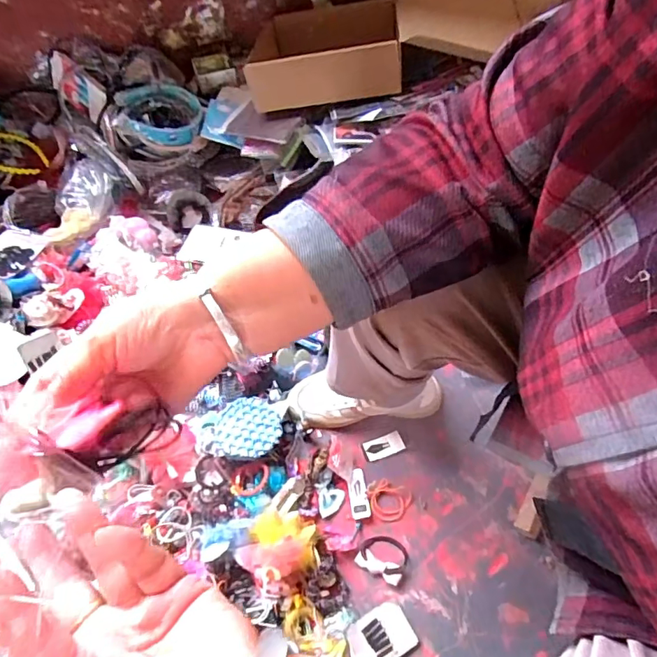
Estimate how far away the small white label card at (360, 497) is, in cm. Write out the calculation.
Edges: (353, 469), (362, 520)
Real span ≈ 7.8 cm
Apparent span = sqrt((362 - 353)^2 + (520 - 469)^2) = 52 px
Focal length ≈ 490 px
Distance from the camera = focal length * real span / apparent span = 490 * 7.8 / 52 = 73.5 cm
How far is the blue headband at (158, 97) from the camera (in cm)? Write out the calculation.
Edges: (115, 119), (202, 119)
Real span ≈ 16.5 cm
Apparent span = 202 - 115 = 87 px
Distance from the camera = focal length * real span / apparent span = 490 * 16.5 / 87 = 92.9 cm
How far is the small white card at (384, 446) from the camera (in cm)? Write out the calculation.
Edges: (365, 454), (402, 439)
Real span ≈ 6.3 cm
Apparent span = sqrt((402 - 365)^2 + (454 - 439)^2) = 40 px
Distance from the camera = focal length * real span / apparent span = 490 * 6.3 / 40 = 77.2 cm
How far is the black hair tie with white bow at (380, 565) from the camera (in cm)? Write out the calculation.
Edges: (359, 545), (405, 572)
Real span ≈ 7.6 cm
Apparent span = sqrt((405 - 359)^2 + (572 - 545)^2) = 53 px
Distance from the camera = focal length * real span / apparent span = 490 * 7.6 / 53 = 70.3 cm
